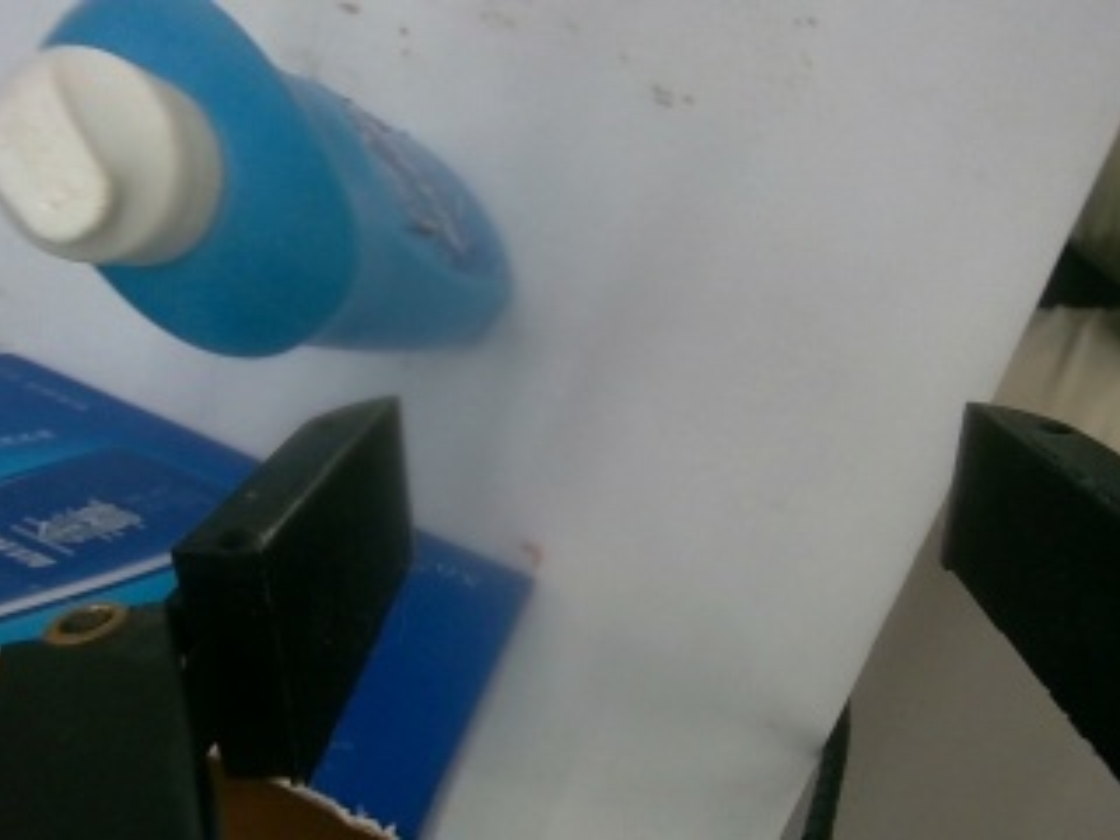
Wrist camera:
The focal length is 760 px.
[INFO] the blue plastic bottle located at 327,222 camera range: 5.7 in
